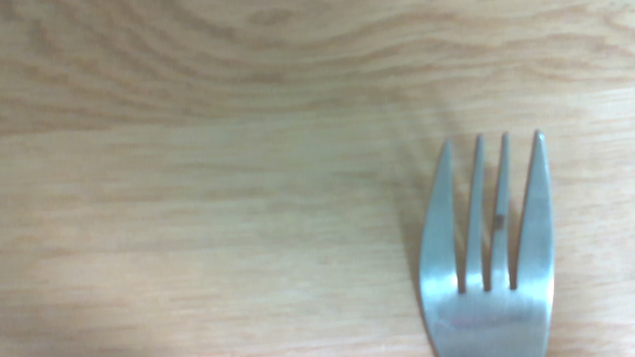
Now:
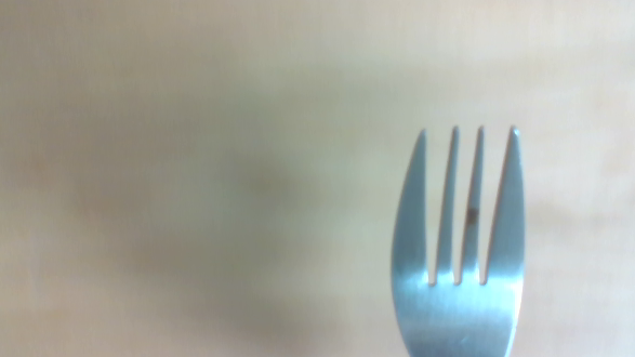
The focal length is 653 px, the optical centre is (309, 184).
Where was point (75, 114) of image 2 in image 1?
out of view
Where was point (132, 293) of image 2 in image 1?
out of view
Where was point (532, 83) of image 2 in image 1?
out of view
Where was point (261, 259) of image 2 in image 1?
out of view
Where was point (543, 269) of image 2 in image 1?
out of view
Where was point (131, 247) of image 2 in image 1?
out of view
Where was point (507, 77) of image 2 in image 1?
out of view
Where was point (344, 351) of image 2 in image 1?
out of view
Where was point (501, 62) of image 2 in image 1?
out of view
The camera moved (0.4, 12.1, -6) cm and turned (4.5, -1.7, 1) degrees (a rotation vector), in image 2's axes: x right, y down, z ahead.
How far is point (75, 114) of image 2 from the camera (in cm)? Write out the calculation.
Match in image 1: out of view, so can't triangulate
Estimated depth ≈ 21.2 cm
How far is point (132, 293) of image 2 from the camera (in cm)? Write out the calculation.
Match in image 1: out of view, so can't triangulate
Estimated depth ≈ 21.4 cm
